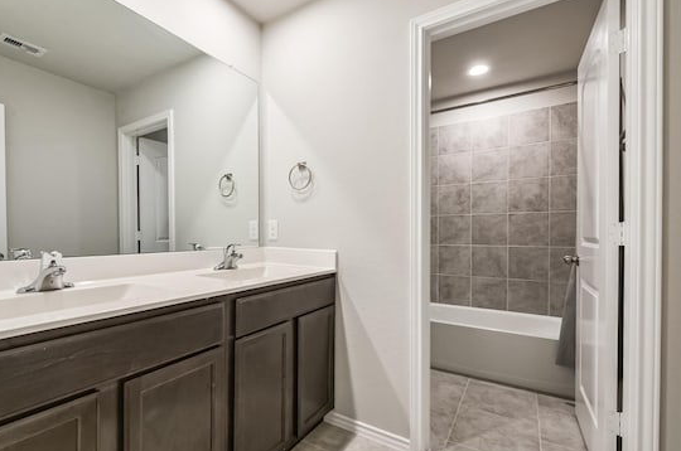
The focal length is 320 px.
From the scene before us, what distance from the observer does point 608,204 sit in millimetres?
1342

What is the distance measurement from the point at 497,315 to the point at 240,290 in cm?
267

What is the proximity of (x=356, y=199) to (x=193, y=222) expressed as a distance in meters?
0.90

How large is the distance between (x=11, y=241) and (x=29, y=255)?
7 centimetres

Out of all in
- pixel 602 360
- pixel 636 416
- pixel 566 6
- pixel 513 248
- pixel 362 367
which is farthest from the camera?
pixel 513 248

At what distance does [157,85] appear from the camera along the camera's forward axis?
1567 millimetres

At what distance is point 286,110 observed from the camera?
79.2 inches

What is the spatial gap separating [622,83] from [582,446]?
166 cm

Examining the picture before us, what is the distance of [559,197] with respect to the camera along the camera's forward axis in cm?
288

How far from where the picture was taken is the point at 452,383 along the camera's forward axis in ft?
7.58

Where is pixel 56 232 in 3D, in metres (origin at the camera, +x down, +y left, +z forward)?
(0.03, 1.11, 1.18)

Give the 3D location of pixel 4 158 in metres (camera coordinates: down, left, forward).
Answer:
(-0.24, 1.19, 1.07)

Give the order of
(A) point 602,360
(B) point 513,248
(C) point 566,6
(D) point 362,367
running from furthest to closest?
(B) point 513,248 > (C) point 566,6 > (D) point 362,367 > (A) point 602,360

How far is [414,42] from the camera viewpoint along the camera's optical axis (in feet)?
5.25

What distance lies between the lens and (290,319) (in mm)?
1448

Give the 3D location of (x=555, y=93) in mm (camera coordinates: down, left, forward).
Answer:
(-1090, -1775, 2921)

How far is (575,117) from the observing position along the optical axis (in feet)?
9.31

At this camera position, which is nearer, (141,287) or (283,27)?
(141,287)

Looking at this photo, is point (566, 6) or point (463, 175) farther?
point (463, 175)

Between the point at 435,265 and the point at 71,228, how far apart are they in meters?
3.01

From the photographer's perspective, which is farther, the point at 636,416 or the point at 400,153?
the point at 400,153

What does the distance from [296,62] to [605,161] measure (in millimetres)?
1635

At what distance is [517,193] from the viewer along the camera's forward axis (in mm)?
3034
